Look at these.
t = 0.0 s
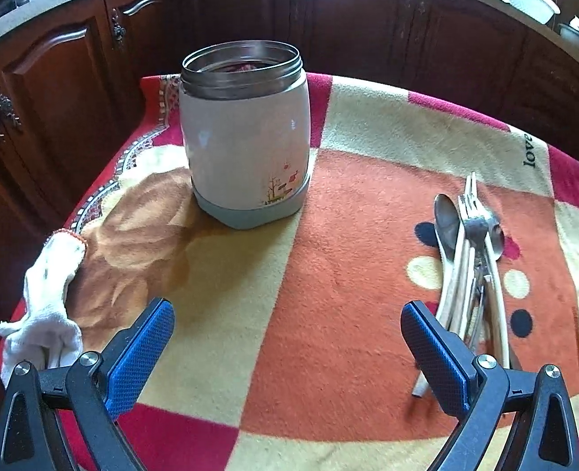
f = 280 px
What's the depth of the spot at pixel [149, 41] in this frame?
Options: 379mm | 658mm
658mm

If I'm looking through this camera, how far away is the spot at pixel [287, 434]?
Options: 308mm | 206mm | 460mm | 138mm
138mm

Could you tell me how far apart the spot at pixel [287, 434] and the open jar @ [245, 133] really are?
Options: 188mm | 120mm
188mm

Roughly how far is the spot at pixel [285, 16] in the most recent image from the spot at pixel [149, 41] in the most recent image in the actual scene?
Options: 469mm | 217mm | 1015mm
469mm

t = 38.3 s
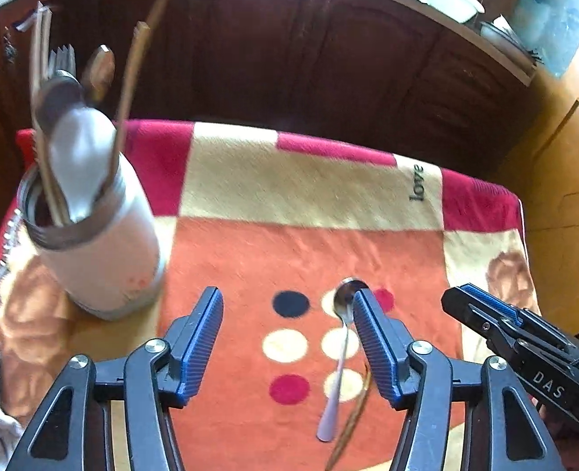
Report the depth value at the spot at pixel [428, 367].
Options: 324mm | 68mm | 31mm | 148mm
68mm

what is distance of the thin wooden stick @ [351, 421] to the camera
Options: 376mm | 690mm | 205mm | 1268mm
205mm

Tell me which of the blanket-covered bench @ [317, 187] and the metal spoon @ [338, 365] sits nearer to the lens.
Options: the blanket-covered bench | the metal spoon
the metal spoon

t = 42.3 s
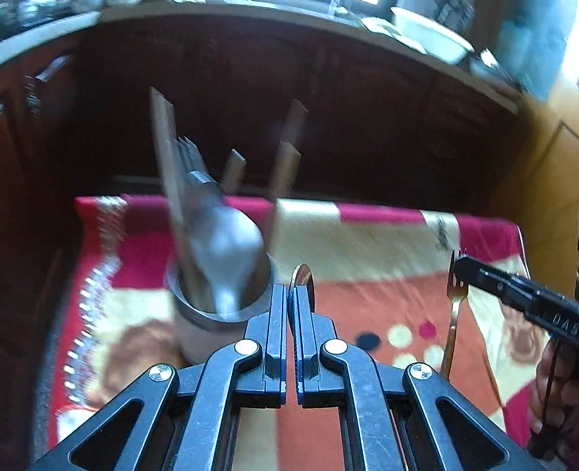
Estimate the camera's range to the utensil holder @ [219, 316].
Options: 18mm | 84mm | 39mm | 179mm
179mm

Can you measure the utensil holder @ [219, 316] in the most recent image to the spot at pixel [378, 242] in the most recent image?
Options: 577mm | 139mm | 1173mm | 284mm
284mm

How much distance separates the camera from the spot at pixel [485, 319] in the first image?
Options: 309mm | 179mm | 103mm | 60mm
179mm

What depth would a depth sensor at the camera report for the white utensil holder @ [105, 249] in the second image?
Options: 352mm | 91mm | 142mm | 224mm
142mm

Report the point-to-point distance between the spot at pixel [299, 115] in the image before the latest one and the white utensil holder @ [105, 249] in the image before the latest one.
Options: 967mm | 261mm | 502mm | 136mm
967mm

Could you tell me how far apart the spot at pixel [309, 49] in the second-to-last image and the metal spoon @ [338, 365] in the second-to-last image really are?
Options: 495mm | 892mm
892mm

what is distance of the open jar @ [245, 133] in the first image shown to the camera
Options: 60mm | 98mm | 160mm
160mm

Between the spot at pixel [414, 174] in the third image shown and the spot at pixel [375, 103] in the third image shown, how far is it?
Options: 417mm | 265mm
417mm

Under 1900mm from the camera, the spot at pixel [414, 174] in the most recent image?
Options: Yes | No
Yes

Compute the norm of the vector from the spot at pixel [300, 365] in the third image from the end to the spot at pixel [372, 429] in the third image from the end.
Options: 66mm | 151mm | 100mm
66mm

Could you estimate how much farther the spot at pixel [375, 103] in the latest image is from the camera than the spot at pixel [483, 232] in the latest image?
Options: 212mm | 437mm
437mm

